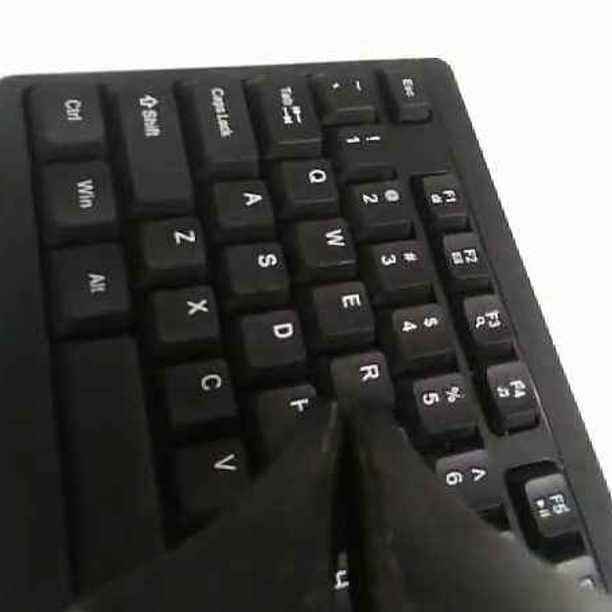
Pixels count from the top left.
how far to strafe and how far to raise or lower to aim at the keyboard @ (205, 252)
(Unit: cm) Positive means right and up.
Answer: [-3.4, 2.6]
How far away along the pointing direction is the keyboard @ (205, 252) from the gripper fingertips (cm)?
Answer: 5.8
